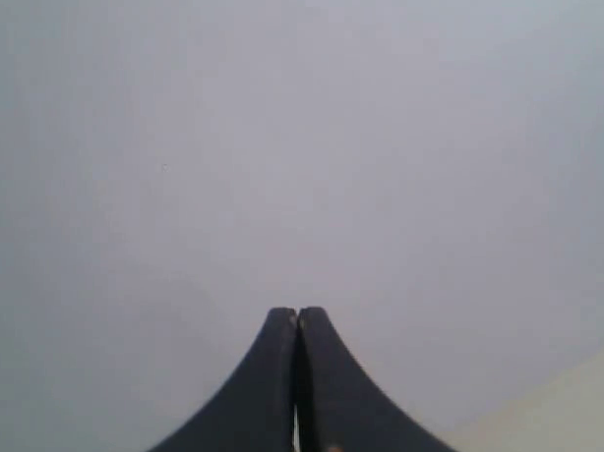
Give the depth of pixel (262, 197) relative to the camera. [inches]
~19.8 inches.

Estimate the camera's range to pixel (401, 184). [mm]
~537 millimeters.

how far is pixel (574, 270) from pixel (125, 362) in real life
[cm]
~54.1 centimeters.

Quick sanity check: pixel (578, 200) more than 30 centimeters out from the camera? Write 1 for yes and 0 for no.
1

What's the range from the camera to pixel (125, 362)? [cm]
~54.9 centimeters.

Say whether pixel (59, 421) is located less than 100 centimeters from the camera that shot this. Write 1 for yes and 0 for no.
1

